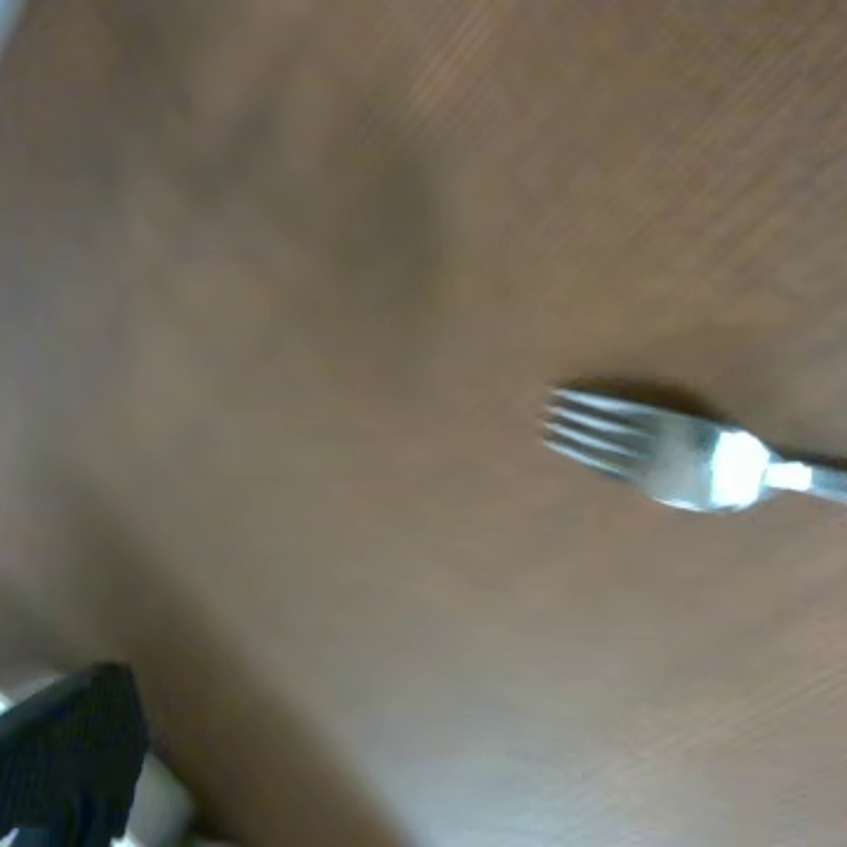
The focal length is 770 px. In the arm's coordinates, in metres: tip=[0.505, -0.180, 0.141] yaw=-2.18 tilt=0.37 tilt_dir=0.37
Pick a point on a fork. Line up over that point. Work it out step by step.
Fork: at (697, 462)
Where the gripper would land: (651, 435)
Error right in the image ≈ 0.013 m
Error up in the image ≈ -0.007 m
Image right, in the arm's axes = (cos(yaw), sin(yaw)) = (cos(-2.18), sin(-2.18)) = (-0.572, -0.820)
Image up, in the arm's axes = (-sin(yaw), cos(yaw)) = (0.820, -0.572)
Move = error right · image right + error up · image up = 0.013 · (-0.572, -0.820) + (-0.007) · (0.820, -0.572) = (-0.013, -0.007) m
Target = tip + move = (0.505, -0.180) + (-0.013, -0.007) = (0.492, -0.187) m
Length of the move = √((-0.013)² + (-0.007)²) = 0.015 m
Lined up already (within 0.02 m)? 0.015 < 0.02, so yes
